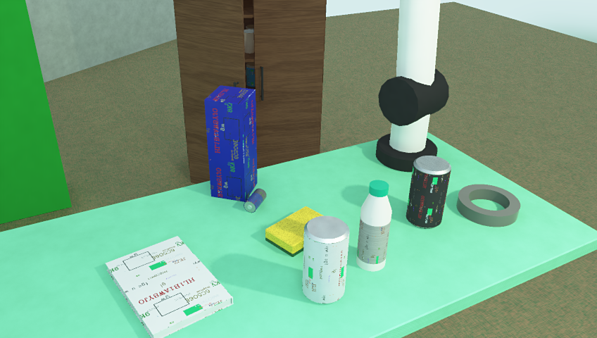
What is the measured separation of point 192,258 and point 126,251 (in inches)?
4.96

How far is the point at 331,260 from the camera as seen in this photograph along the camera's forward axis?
30.18 inches

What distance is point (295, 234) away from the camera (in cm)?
92.3

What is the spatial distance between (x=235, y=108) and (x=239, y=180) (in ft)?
0.49

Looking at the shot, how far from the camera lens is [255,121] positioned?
1.04 metres

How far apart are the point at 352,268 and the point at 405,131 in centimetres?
38.9

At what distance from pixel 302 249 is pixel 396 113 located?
1.265ft

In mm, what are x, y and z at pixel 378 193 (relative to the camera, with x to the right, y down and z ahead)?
(122, 37, 816)

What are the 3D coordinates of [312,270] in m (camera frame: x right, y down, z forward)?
(0.020, 0.149, 0.783)

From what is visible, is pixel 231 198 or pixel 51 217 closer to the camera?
pixel 231 198

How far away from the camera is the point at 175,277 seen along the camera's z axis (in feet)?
2.74

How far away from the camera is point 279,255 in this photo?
35.88 inches

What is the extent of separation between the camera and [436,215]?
97.1 cm

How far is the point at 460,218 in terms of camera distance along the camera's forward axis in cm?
101.8

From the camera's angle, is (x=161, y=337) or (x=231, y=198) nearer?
(x=161, y=337)

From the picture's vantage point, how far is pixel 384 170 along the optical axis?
46.15 inches

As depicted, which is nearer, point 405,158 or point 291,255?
point 291,255
